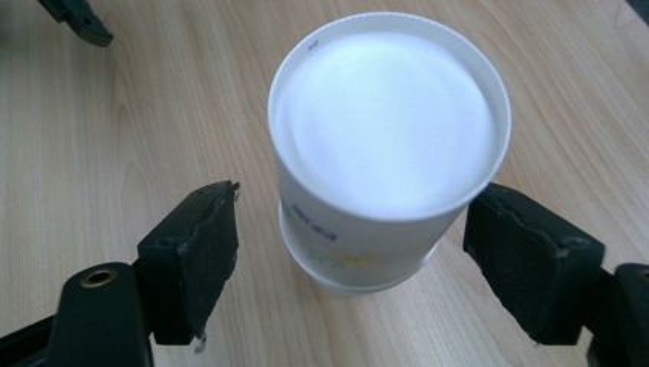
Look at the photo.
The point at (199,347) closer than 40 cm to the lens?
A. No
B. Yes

B

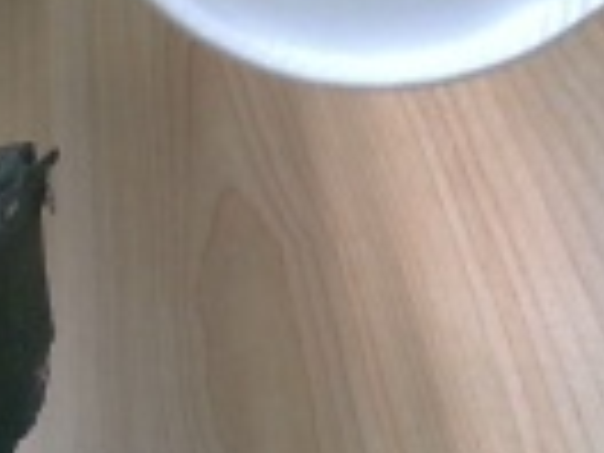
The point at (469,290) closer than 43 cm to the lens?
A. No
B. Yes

B

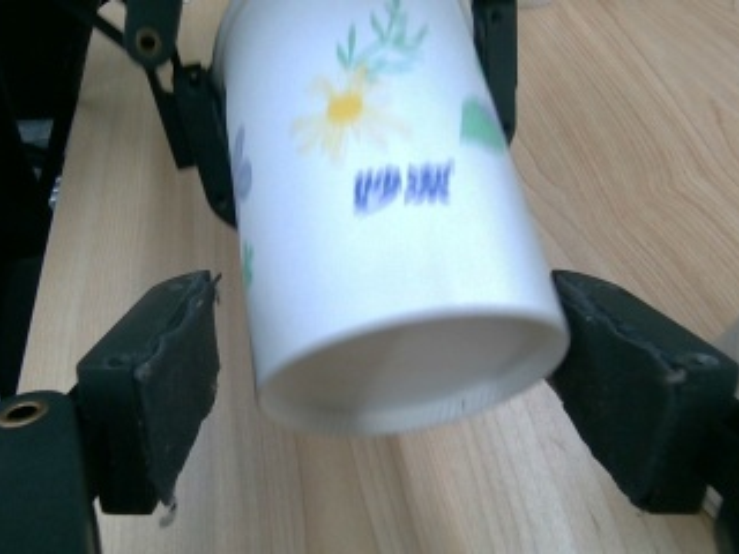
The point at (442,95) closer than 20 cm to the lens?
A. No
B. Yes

B

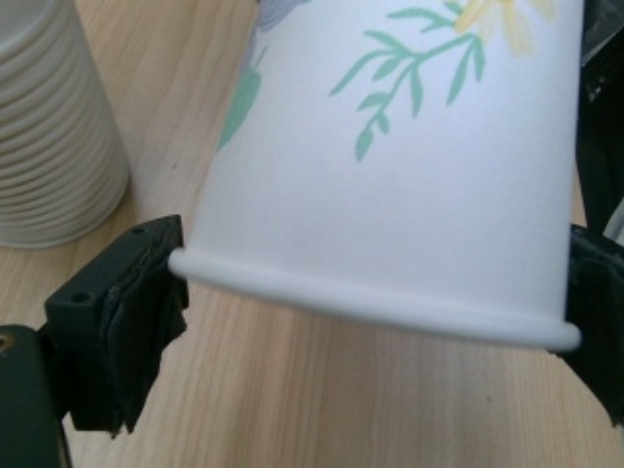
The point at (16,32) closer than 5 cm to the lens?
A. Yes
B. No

B

